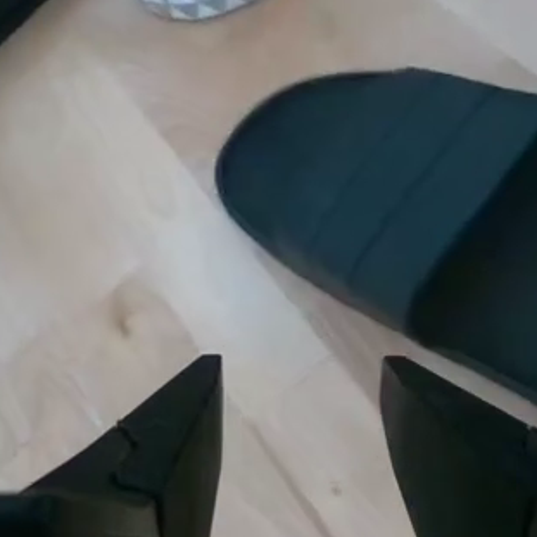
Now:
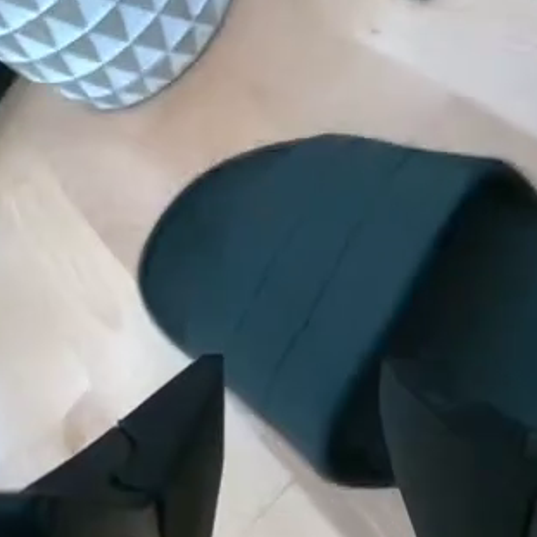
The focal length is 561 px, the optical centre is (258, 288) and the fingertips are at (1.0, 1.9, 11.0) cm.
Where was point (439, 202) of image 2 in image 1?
[518, 134]
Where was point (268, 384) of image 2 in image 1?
[350, 272]
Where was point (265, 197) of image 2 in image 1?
[357, 112]
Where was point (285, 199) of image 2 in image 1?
[377, 115]
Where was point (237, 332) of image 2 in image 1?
[319, 227]
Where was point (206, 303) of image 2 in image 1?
[288, 200]
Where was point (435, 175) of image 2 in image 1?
[516, 110]
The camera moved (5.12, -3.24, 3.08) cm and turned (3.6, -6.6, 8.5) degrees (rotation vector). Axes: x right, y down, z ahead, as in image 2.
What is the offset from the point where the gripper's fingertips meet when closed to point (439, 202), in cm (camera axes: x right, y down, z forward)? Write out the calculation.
Same point in image 1: (518, 134)
Lens distortion: small
Without the rotation = (518, 134) rotated by (-3.6, 6.6, -8.5) degrees = (571, 120)
Disparity in x = 571 - 439 = 132 px
Pixels from centre = 571 - 258 = 313 px
Depth = (focal length * move right - pixels from centre * move ahead) / disparity = (561 * 5.12 - 313 * 3.08) / 132 = (2872.32 - 964.04) / 132 = 1908.28 / 132 = 14.5 cm
Right of the camera = (x - centre x) * depth / focal length = (439 - 258) * 14.5 / 561 = 4.7 cm
Down from the camera = (y - centre y) * depth / focal length = (202 - 288) * 14.5 / 561 = -2.2 cm
Offset = (right, down, depth) - fingertips = (4.7, -2.2, 14.5) - (1.0, 1.9, 11.0) = (3.7, -4.1, 3.5) cm
Between the fingers? no
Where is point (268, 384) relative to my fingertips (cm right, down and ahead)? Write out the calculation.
Same point in image 1: (350, 272)
Lens distortion: small
Without the rotation = (350, 272) rotated by (-3.6, 6.6, -8.5) degrees = (417, 289)
Disparity in x = 417 - 268 = 149 px
Pixels from centre = 417 - 258 = 159 px
Depth = (focal length * move right - pixels from centre * move ahead) / disparity = (561 * 5.12 - 159 * 3.08) / 149 = (2872.32 - 489.72) / 149 = 2382.6 / 149 = 16.0 cm
Right of the camera = (x - centre x) * depth / focal length = (268 - 258) * 16.0 / 561 = 0.3 cm
Down from the camera = (y - centre y) * depth / focal length = (384 - 288) * 16.0 / 561 = 2.7 cm
Offset = (right, down, depth) - fingertips = (0.3, 2.7, 16.0) - (1.0, 1.9, 11.0) = (-0.7, 0.8, 5.0) cm
Between the fingers? no
